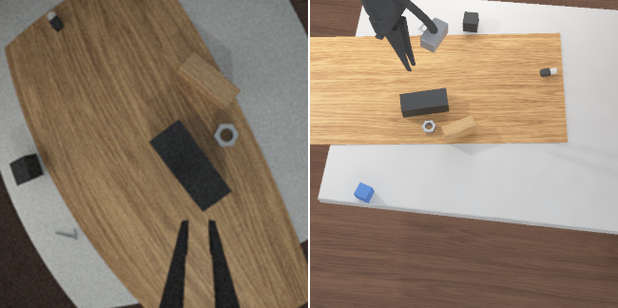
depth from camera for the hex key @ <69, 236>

Approximately 297 mm.

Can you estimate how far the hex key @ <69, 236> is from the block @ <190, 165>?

Approximately 211 mm.

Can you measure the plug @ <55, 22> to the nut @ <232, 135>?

Approximately 288 mm.

